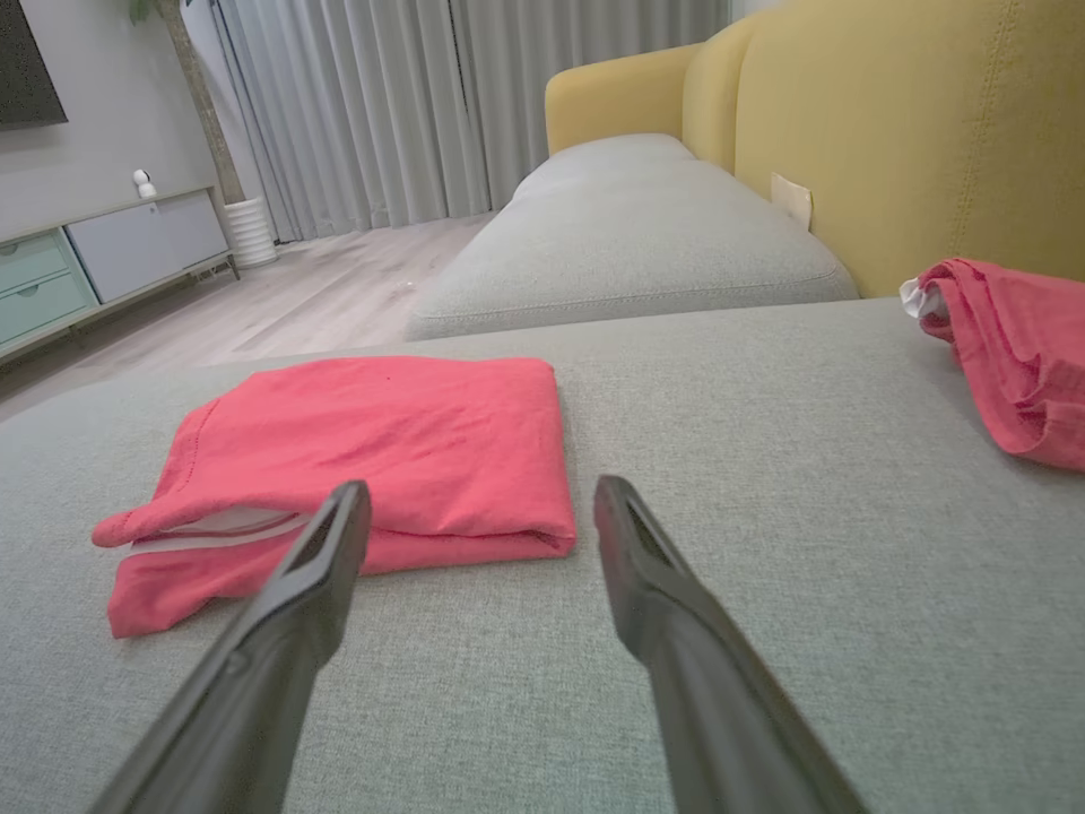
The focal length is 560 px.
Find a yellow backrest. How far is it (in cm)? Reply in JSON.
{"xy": [978, 122], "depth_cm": 45.4}
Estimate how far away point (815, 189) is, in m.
0.803
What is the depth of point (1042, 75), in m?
0.413
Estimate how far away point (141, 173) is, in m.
2.877
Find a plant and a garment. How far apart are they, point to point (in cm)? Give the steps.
Plant: at (199, 103), depth ≈ 309.2 cm
Garment: at (441, 427), depth ≈ 26.4 cm
Gap in the image plane ≈ 249.4 cm
Depth gap = 309.2 - 26.4 = 282.8 cm
Distance = sqrt(gap in the image plane^2 + depth gap^2) = sqrt(249.4^2 + 282.8^2) = 377.1 cm
